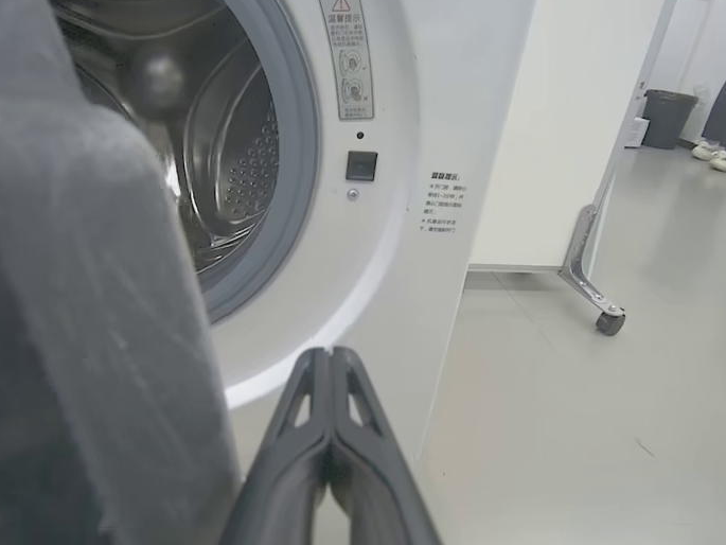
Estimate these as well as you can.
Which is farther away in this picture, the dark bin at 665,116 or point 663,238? dark bin at 665,116
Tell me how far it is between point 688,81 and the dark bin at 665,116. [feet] 1.0
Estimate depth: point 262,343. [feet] 1.4
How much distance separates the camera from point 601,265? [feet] 4.9
